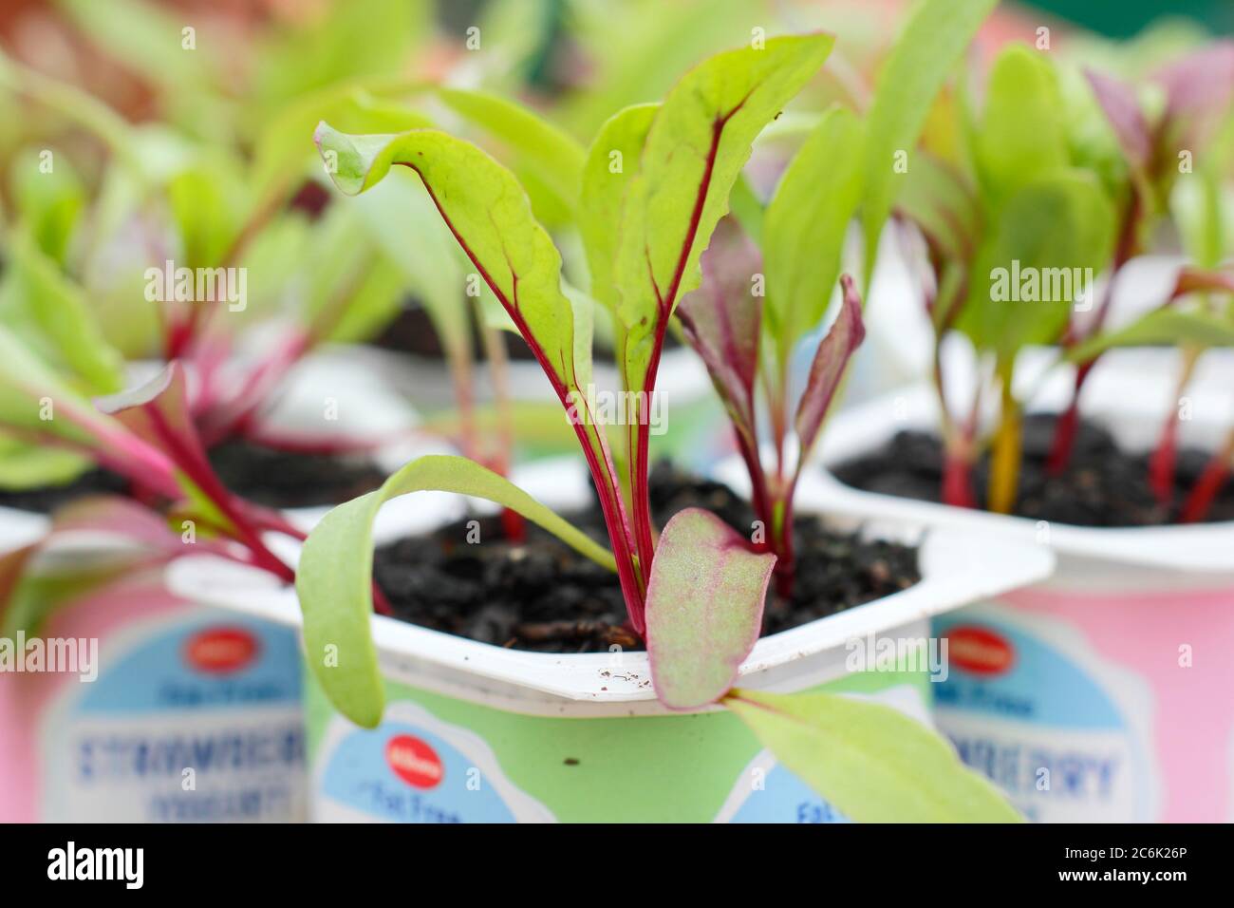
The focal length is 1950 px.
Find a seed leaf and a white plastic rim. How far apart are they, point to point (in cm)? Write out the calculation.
Seed leaf: at (353, 574), depth: about 14.1 cm
White plastic rim: at (632, 674), depth: about 15.1 cm
Offset in the image plane: about 2.2 cm
Depth offset = 15.1 - 14.1 = 1.0 cm
Straight-line distance = sqrt(offset in the image plane^2 + depth offset^2) = sqrt(2.2^2 + 1.0^2) = 2.4 cm
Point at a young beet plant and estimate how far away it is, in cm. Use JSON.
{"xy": [642, 288], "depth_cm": 15.2}
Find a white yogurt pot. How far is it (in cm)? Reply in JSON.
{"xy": [597, 702], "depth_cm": 15.3}
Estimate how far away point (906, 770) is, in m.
0.143
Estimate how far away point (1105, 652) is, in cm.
18.8
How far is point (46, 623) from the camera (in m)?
0.205
